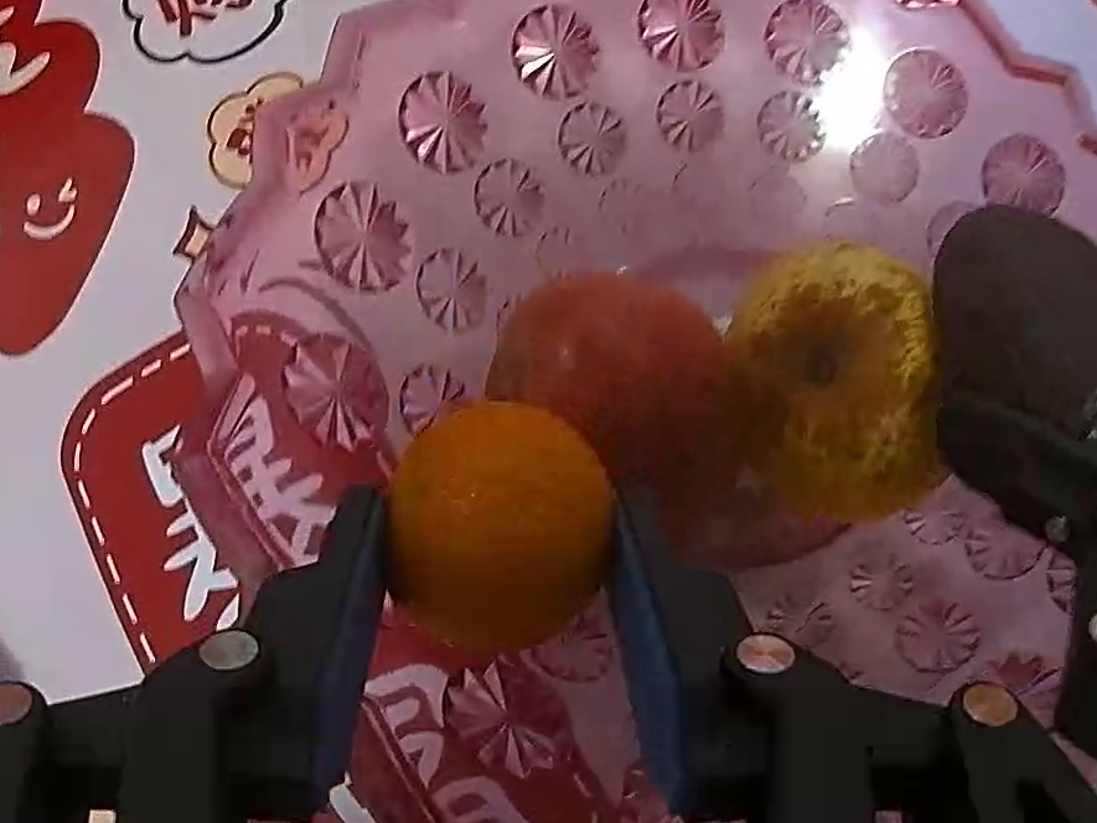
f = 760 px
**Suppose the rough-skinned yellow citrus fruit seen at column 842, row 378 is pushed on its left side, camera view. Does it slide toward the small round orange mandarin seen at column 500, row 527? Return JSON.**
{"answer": "no"}

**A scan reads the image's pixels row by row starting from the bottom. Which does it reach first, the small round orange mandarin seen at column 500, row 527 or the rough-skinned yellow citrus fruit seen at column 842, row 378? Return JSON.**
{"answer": "the small round orange mandarin"}

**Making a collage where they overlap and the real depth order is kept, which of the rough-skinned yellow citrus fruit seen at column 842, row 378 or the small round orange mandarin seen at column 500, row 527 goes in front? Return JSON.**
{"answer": "the small round orange mandarin"}

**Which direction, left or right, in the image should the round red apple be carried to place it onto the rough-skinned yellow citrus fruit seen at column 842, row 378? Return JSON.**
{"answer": "right"}

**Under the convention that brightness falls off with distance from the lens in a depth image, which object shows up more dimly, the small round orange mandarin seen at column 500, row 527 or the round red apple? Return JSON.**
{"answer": "the round red apple"}

